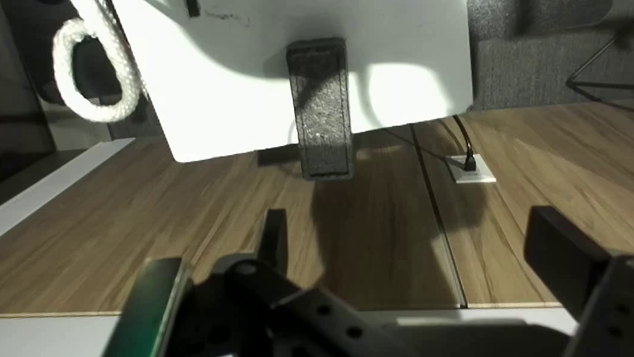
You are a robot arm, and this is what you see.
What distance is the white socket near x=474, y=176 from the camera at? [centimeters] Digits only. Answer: 95.2
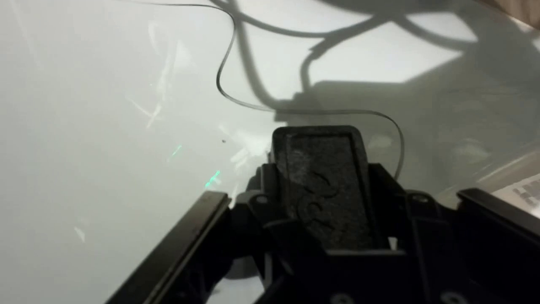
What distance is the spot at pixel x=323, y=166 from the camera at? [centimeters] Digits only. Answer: 16.2
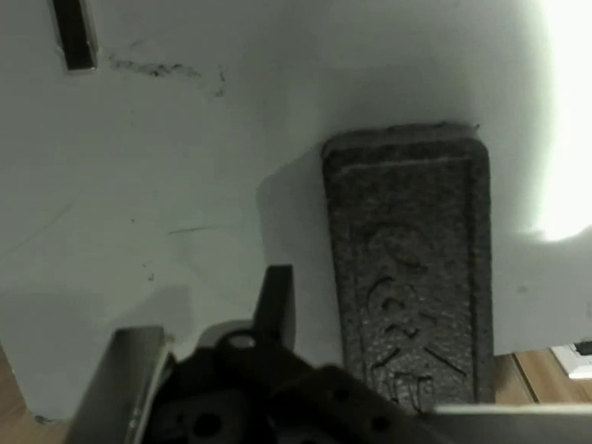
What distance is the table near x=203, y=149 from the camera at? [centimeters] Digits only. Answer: 20.4
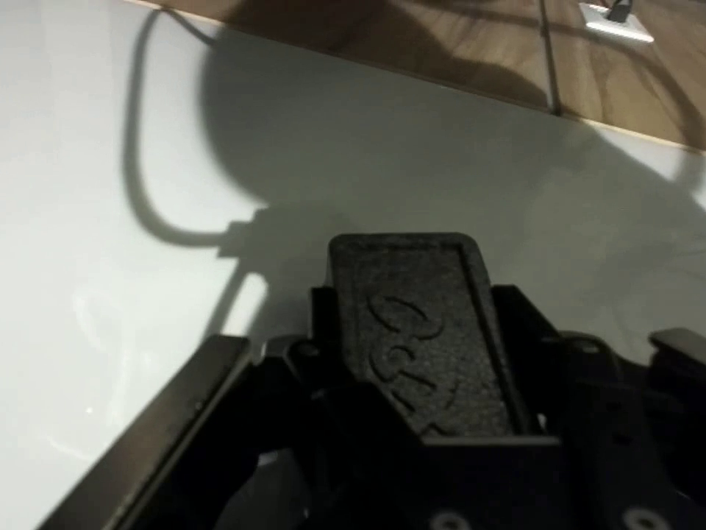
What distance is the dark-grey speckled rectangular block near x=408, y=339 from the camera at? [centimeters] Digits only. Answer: 14.6
